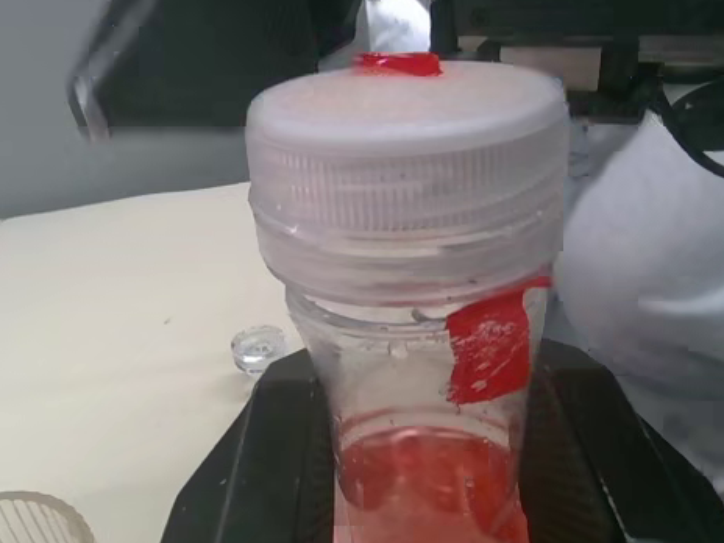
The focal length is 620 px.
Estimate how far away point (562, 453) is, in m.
0.07
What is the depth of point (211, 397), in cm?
33.9
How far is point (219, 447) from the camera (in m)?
0.07
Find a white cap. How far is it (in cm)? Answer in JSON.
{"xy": [403, 191], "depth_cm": 5.7}
